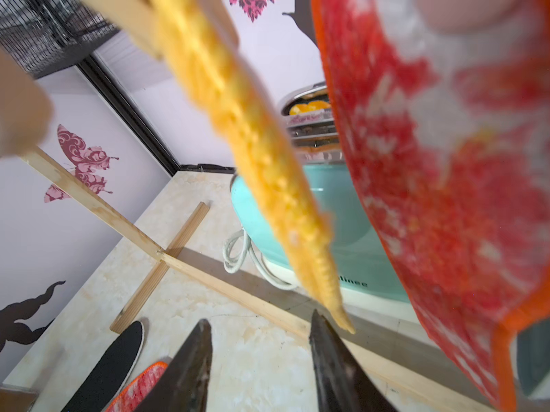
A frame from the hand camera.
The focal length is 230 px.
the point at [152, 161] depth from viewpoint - 701 millimeters.
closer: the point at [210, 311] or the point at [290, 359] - The point at [290, 359].
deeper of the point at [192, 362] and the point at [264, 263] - The point at [264, 263].
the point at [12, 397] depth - 356 millimeters.
